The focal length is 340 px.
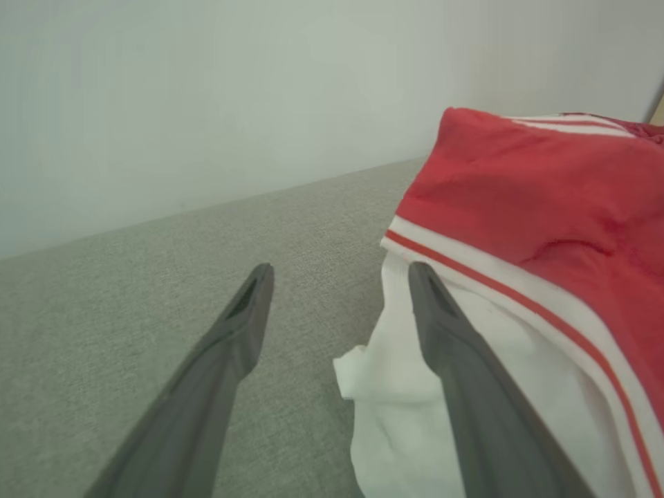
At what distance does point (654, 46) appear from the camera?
0.856 meters

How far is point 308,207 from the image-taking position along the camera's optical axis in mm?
319

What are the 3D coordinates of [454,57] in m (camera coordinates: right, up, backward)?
(0.208, 0.327, -0.570)

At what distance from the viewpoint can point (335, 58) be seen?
47.7 cm

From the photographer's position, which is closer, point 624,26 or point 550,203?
point 550,203

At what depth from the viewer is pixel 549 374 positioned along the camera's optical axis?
0.112 meters

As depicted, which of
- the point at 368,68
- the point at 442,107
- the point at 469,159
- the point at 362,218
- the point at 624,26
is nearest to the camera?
the point at 469,159

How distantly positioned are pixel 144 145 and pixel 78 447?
36.7 centimetres

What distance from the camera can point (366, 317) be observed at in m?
0.200

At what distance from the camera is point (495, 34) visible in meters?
0.586

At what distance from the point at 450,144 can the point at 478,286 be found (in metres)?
0.061

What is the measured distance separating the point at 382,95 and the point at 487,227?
0.471m

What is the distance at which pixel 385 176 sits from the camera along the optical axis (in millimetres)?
388

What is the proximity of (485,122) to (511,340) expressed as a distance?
0.089 meters

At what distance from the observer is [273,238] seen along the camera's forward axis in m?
0.268

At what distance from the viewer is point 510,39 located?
606 millimetres

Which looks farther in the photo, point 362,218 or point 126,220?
point 126,220

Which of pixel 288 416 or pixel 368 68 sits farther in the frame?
pixel 368 68

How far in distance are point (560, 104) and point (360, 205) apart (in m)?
0.738

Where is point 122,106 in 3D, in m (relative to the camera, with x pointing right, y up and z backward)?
(-0.237, 0.162, -0.382)

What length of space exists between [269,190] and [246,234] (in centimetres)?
26.4

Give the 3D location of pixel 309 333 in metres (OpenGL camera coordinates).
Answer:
(-0.012, -0.048, -0.189)

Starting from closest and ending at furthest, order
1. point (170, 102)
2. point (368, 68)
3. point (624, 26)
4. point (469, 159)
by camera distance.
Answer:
point (469, 159), point (170, 102), point (368, 68), point (624, 26)
